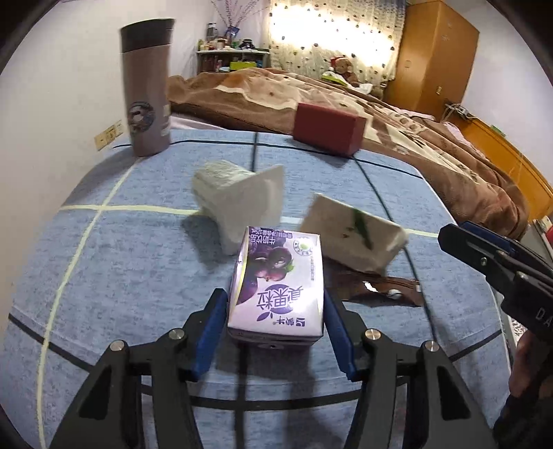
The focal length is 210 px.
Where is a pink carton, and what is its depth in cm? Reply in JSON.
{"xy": [275, 303], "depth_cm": 10.5}
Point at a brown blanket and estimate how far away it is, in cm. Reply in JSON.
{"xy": [248, 98], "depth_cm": 58.4}
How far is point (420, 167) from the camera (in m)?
0.482
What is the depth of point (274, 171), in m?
0.148
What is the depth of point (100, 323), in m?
0.105
